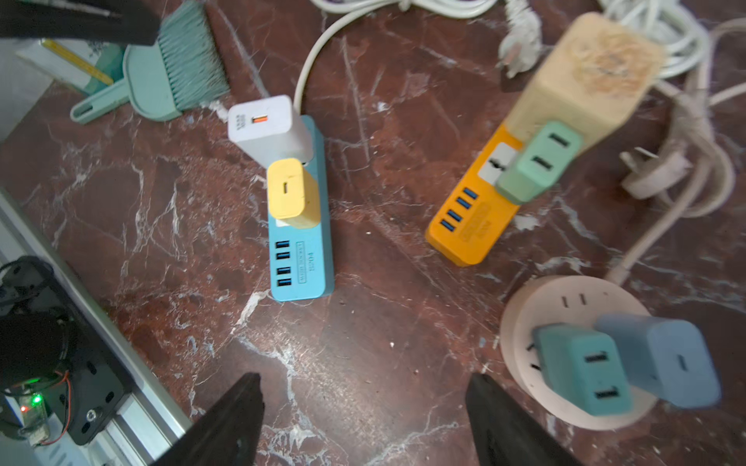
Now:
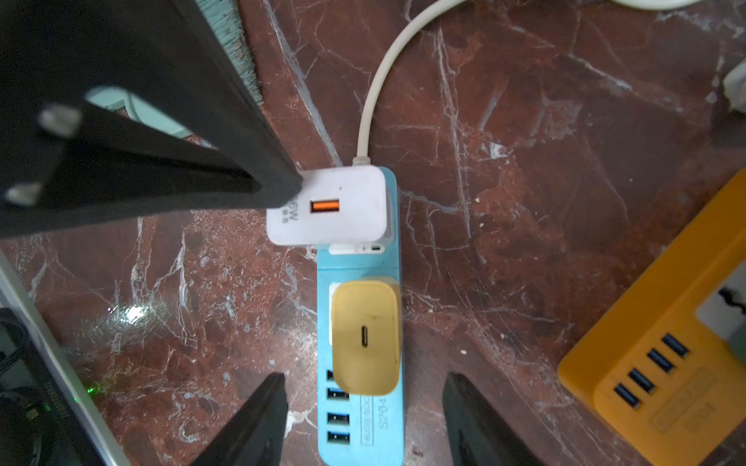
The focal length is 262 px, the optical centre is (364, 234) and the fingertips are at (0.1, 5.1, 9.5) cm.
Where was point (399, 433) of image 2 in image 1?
[321, 272]
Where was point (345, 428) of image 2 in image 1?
[288, 276]
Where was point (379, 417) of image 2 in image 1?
[309, 264]
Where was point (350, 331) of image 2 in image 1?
[276, 186]
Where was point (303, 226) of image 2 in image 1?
[248, 130]
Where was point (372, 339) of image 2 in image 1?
[289, 189]
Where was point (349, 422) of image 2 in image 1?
[290, 271]
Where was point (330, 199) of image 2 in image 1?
[262, 116]
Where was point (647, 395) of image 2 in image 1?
[458, 223]
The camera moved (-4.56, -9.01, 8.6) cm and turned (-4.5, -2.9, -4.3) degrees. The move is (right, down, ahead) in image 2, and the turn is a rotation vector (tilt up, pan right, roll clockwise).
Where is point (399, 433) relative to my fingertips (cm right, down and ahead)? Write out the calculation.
Same point in image 1: (321, 272)
Lens distortion: small
Corrected for the turn = (321, 272) rotated by (4.5, 2.9, 4.3) degrees = (333, 248)
Parallax in y = 248 − 433 = -185 px
Pixels from centre = 248 − 234 = 14 px
Depth = (focal length × move down − pixels from centre × move ahead) ÷ parallax = (262 × (-9.01) − 14 × 8.6) ÷ (-185) = (-2360.62 − 120.4) ÷ (-185) = -2481.02 ÷ (-185) = 13.4 cm
Right of the camera ≈ 1.8 cm
Down from the camera ≈ 9.5 cm
Offset = (right, down, depth) − fingertips = (1.8, 9.5, 13.4) − (0.1, 5.1, 9.5) = (1.7, 4.4, 3.9) cm
Is that point where the fingertips would close? no
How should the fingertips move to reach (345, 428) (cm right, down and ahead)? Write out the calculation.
Same point in image 1: (288, 276)
Lens distortion: small
Corrected for the turn = (288, 276) rotated by (4.5, 2.9, 4.3) degrees = (301, 250)
Parallax in y = 250 − 428 = -178 px
Pixels from centre = 250 − 234 = 16 px
Depth = (focal length × move down − pixels from centre × move ahead) ÷ parallax = (262 × (-9.01) − 16 × 8.6) ÷ (-178) = (-2360.62 − 137.6) ÷ (-178) = -2498.22 ÷ (-178) = 14.0 cm
Right of the camera ≈ -1.0 cm
Down from the camera ≈ 9.7 cm
Offset = (right, down, depth) − fingertips = (-1.0, 9.7, 14.0) − (0.1, 5.1, 9.5) = (-1.1, 4.6, 4.5) cm
Is that point where the fingertips would close? no
